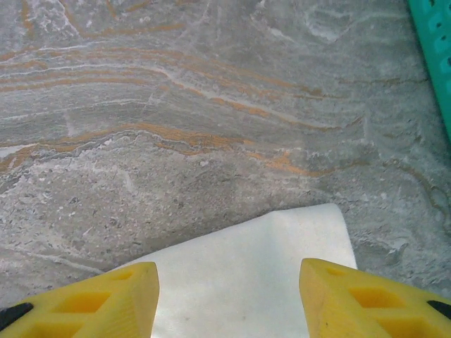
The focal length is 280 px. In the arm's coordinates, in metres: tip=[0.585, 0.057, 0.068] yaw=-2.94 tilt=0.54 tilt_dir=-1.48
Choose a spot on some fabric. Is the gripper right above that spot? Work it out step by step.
Fabric: pixel (229, 281)
Where the gripper would land: (223, 249)
Offset right in the picture ≈ 0.003 m
Offset up in the picture ≈ -0.016 m
Picture right, in the arm's axes = (cos(yaw), sin(yaw)) = (cos(-2.94), sin(-2.94)) = (-0.980, -0.200)
Picture up, in the arm's axes = (-sin(yaw), cos(yaw)) = (0.200, -0.980)
Move = offset right × picture right + offset up × picture up = 0.003 × (-0.980, -0.200) + (-0.016) × (0.200, -0.980) = (-0.006, 0.015) m
Goal = tip + move = (0.585, 0.057) + (-0.006, 0.015) = (0.579, 0.072) m
Length of the move = √((-0.006)² + 0.015²) = 0.016 m
Lined up (within 0.02 m)? 0.016 < 0.02, so yes
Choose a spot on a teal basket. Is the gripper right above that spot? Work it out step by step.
Teal basket: pixel (431, 14)
Where the gripper would land: (223, 249)
Offset right in the picture ≈ 0.110 m
Offset up in the picture ≈ 0.117 m
Picture right, in the arm's axes = (cos(yaw), sin(yaw)) = (cos(-2.94), sin(-2.94)) = (-0.980, -0.200)
Picture up, in the arm's axes = (-sin(yaw), cos(yaw)) = (0.200, -0.980)
Move = offset right × picture right + offset up × picture up = 0.110 × (-0.980, -0.200) + 0.117 × (0.200, -0.980) = (-0.084, -0.137) m
Goal = tip + move = (0.585, 0.057) + (-0.084, -0.137) = (0.501, -0.080) m
Length of the move = √((-0.084)² + (-0.137)²) = 0.161 m
Lined up (within 0.02 m)? 0.161 ≥ 0.02, so no
